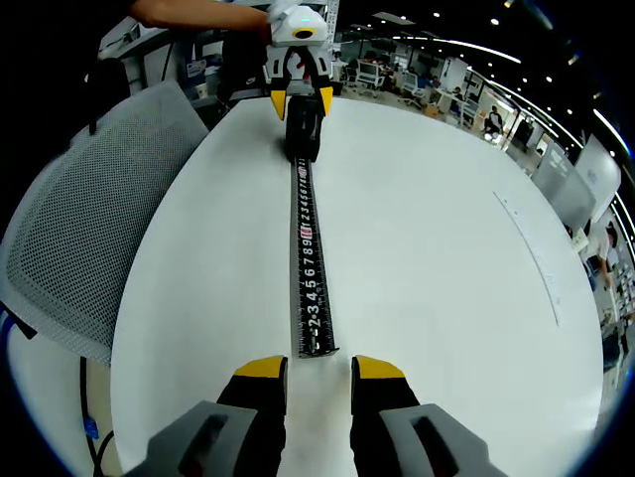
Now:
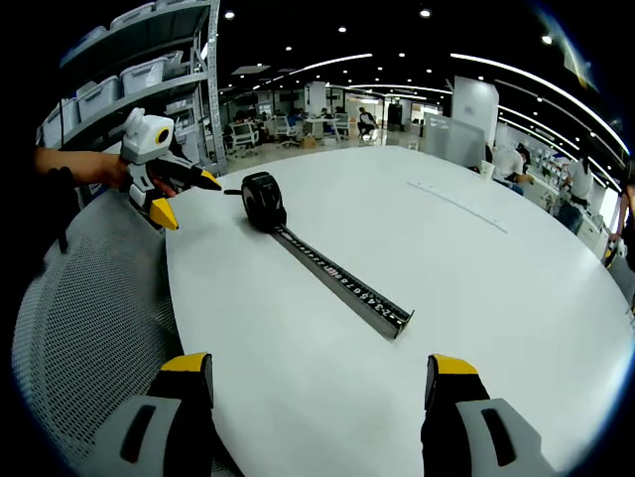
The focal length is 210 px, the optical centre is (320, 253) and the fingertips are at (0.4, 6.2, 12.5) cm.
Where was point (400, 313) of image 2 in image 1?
[327, 339]
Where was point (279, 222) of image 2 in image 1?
[308, 156]
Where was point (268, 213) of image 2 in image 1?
[297, 140]
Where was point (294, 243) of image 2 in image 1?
[300, 183]
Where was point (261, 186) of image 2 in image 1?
[309, 109]
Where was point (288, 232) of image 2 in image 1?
[308, 169]
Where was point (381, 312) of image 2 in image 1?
[309, 318]
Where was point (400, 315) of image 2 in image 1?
[325, 340]
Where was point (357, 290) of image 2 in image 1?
[310, 272]
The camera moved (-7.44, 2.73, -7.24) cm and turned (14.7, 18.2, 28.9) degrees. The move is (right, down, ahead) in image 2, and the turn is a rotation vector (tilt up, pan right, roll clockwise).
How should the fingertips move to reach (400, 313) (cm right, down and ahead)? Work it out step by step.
Match in image 1: (327, 339)
Lens distortion: small
Corrected for the turn = (327, 339) rotated by (-14.7, -18.2, -28.9) degrees = (321, 410)
Shift in y = 410 - 313 = 97 px
Pixels from centre = 410 - 253 = 157 px
Depth = (focal length × move down - pixels from centre × move ahead) / shift = (210 × 2.73 - 157 × (-7.24)) / 97 = (573.3 - (-1136.68)) / 97 = 1709.98 / 97 = 17.6 cm
Right of the camera ≈ 7.3 cm
Down from the camera ≈ 5.4 cm
Offset = (right, down, depth) - fingertips = (7.3, 5.4, 17.6) - (0.4, 6.2, 12.5) = (6.9, -0.8, 5.1) cm
Between the fingers? no
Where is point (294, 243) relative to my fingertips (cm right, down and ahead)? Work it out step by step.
Match in image 1: (300, 183)
Lens distortion: small
Corrected for the turn = (300, 183) rotated by (-14.7, -18.2, -28.9) degrees = (212, 270)
Shift in x = 212 - 294 = -82 px
Pixels from centre = 212 - 320 = -108 px
Depth = (focal length × move right - pixels from centre × move ahead) / shift = (210 × (-7.44) - (-108) × (-7.24)) / (-82) = (-1562.4 - 781.92) / (-82) = -2344.32 / (-82) = 28.6 cm
Right of the camera = (x - centre x) × depth / focal length = (294 - 320) × 28.6 / 210 = -3.5 cm
Down from the camera = (y - centre y) × depth / focal length = (243 - 253) × 28.6 / 210 = -1.4 cm
Offset = (right, down, depth) - fingertips = (-3.5, -1.4, 28.6) - (0.4, 6.2, 12.5) = (-3.9, -7.6, 16.1) cm
Between the fingers? no
